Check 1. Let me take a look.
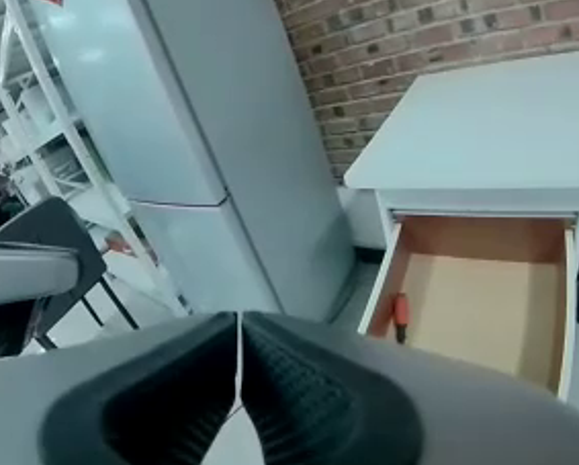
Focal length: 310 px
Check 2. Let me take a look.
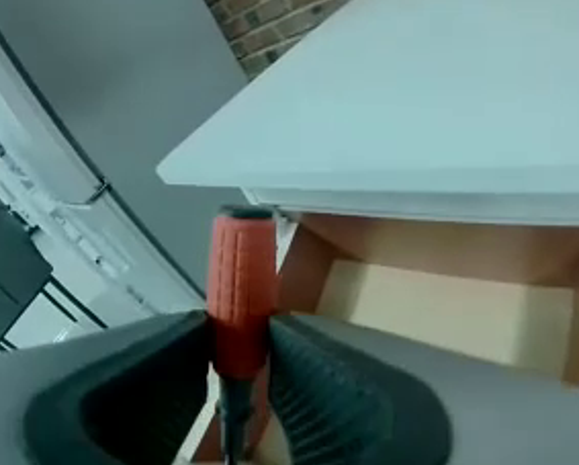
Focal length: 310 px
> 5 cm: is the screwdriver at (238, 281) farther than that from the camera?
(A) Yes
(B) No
A
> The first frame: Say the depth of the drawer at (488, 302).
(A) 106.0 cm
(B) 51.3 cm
B
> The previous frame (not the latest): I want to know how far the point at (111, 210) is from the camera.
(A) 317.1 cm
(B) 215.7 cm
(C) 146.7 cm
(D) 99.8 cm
D
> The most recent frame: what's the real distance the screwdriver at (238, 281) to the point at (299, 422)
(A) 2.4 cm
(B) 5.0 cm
B
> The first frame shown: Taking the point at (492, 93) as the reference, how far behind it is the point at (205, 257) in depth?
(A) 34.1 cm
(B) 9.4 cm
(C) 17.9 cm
A
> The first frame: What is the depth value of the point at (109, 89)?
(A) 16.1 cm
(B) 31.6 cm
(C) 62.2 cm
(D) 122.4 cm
C
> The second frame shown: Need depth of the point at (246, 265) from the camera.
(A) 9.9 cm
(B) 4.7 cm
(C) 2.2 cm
A
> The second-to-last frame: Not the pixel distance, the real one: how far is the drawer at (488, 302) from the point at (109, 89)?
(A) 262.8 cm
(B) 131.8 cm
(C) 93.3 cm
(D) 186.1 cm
C
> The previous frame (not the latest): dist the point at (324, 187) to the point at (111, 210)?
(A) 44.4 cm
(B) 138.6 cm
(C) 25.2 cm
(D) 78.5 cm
D
